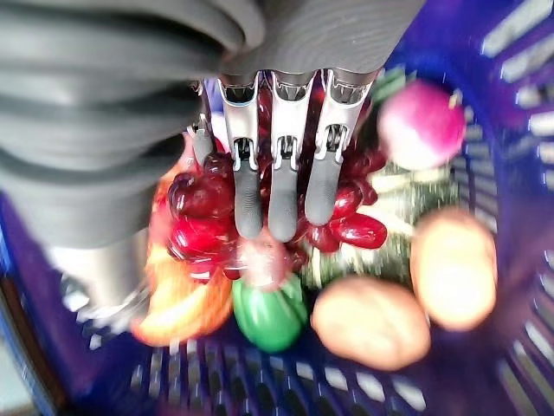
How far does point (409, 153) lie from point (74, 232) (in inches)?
10.37

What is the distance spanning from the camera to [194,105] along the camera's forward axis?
0.065 metres

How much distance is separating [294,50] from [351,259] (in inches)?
10.52

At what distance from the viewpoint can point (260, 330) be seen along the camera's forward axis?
0.945 feet

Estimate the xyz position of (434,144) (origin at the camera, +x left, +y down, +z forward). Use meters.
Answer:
(-0.153, -0.068, 0.246)

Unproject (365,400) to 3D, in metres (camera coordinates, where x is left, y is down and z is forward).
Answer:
(-0.085, 0.149, 0.226)

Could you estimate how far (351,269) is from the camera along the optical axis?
1.011ft

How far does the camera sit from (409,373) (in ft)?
0.771

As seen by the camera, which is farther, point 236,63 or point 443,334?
point 443,334

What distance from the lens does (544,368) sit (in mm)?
169

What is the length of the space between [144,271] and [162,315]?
0.598 ft

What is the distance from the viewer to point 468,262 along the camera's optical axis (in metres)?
0.236

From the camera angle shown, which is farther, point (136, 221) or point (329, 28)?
point (136, 221)

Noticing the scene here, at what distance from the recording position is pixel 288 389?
25.4 centimetres

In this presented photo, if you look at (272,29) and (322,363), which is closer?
(272,29)

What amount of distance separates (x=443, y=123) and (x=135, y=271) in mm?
265

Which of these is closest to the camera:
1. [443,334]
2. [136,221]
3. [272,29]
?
[272,29]

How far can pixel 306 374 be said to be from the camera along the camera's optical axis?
0.863 ft

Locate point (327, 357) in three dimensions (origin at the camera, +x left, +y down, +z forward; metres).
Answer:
(-0.065, 0.137, 0.274)

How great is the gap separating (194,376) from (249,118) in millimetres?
281

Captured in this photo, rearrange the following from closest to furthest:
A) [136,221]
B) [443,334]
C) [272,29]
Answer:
1. [272,29]
2. [136,221]
3. [443,334]

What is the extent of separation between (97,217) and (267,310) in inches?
8.92

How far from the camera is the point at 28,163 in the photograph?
68mm
